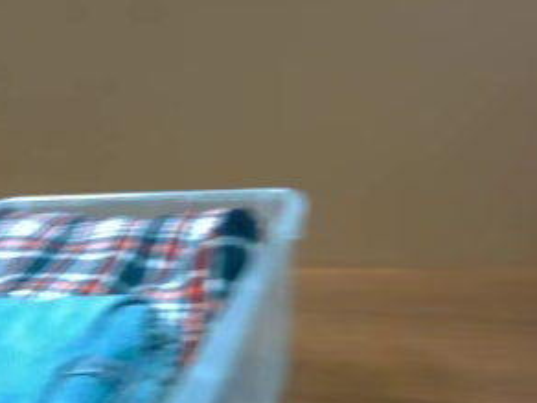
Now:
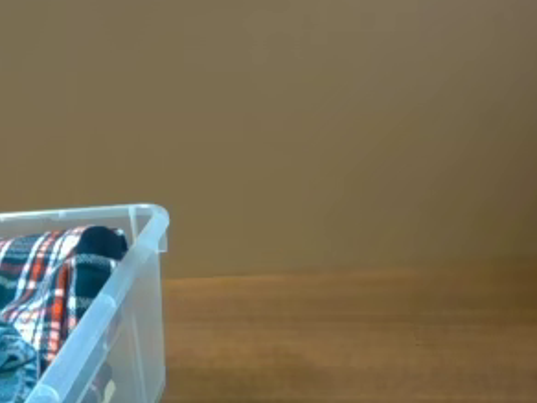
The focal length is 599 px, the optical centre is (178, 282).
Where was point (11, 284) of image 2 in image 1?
[146, 263]
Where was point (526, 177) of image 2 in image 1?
out of view
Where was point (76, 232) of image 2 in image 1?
[214, 214]
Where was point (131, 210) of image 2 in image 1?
[265, 194]
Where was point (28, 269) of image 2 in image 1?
[163, 249]
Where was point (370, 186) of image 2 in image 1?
[514, 179]
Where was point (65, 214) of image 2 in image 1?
[199, 195]
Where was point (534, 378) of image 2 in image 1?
out of view
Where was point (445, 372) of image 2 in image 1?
out of view
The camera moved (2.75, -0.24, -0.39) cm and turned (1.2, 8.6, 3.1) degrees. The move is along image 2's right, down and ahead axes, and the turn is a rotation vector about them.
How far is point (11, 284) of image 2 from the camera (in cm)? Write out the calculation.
In image 1: (146, 263)
Lens distortion: small
Without the rotation = (146, 263) rotated by (-1.2, -8.6, -3.1) degrees = (54, 280)
Parallax in x = 54 - 11 = 43 px
Pixels from centre = 54 - 178 = -124 px
Depth = (focal length × move right - pixels from centre × move ahead) / parallax = (599 × 2.75 - (-124) × (-0.39)) / 43 = (1647.25 - 48.36) / 43 = 1598.89 / 43 = 37.2 cm
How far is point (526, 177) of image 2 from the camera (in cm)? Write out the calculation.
In image 1: out of view, so can't triangulate
Depth ≈ 55.2 cm
